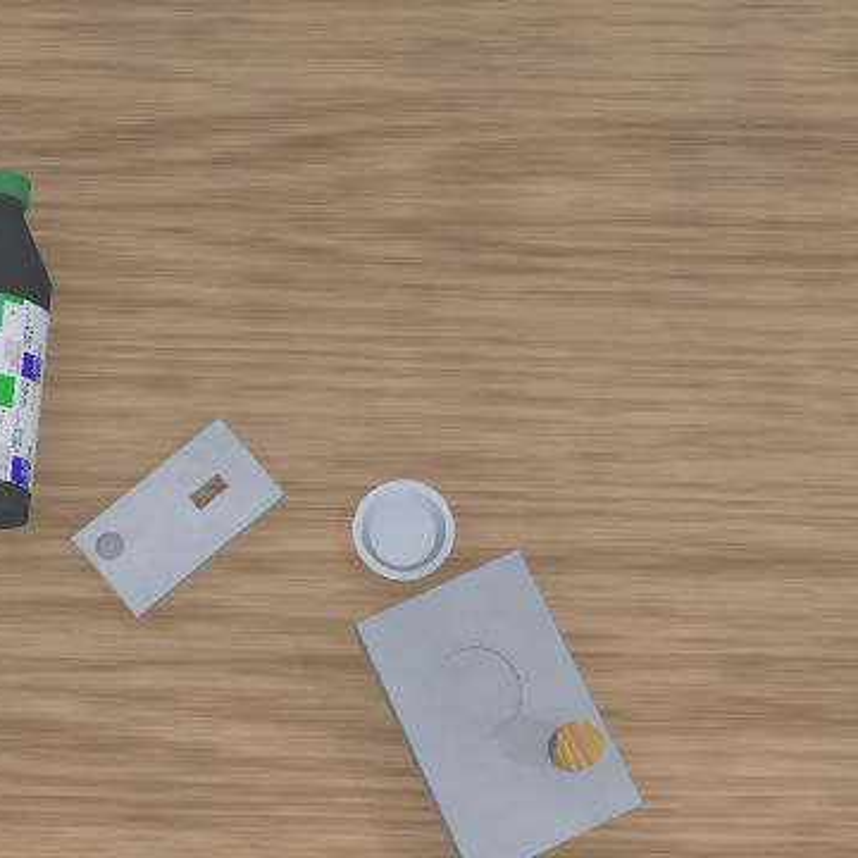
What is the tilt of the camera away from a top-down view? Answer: 15 degrees.
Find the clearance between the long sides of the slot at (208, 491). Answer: 0.9 centimetres.
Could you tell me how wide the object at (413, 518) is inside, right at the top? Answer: 4.4 centimetres.
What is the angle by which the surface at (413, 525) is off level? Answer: 0 degrees.
